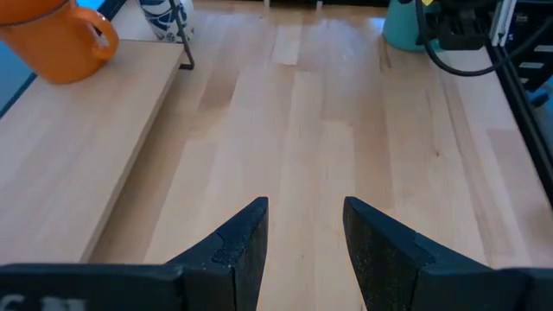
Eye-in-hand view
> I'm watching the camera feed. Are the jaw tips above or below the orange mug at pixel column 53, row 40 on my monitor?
below
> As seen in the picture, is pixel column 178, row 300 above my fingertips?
no
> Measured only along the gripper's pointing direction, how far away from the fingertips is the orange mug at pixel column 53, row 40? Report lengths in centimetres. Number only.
28.2
